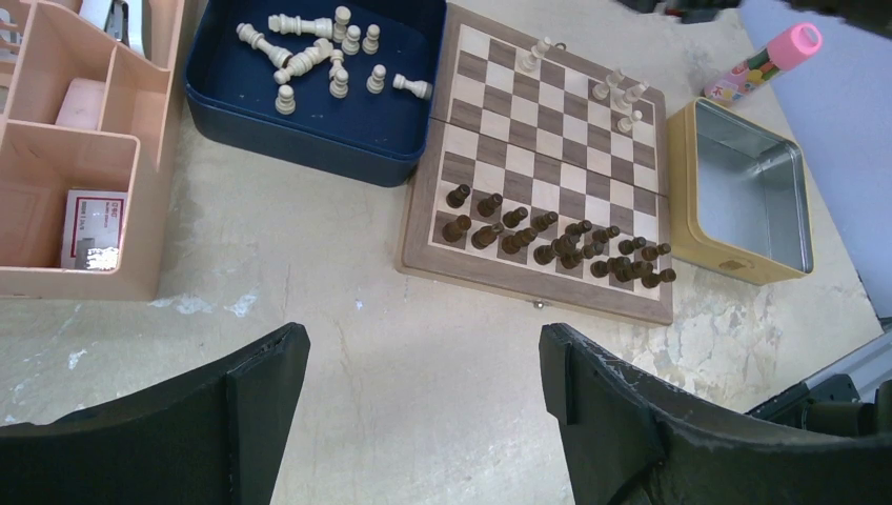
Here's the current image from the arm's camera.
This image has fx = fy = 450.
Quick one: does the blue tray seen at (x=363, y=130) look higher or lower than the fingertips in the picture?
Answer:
Higher.
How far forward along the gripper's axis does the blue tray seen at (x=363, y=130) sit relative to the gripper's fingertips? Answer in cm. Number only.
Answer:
28.4
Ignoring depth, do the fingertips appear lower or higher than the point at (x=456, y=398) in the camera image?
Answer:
Higher.
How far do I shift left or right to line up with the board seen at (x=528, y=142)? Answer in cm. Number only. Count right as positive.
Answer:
8.4
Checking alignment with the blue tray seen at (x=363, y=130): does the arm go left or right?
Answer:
left
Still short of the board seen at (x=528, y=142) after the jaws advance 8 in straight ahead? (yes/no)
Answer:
Yes.
